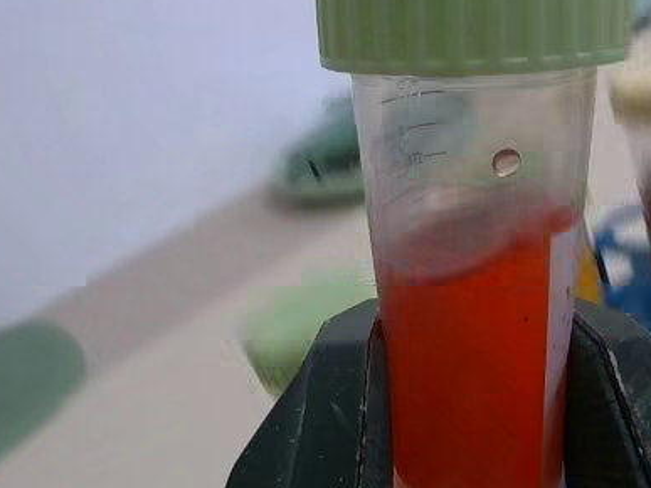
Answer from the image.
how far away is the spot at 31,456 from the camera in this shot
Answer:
Around 14.9 in.
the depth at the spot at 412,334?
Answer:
3.0 in.
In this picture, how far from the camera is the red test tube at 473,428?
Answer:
About 3.0 in.
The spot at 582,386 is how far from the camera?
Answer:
That's 2.9 in.
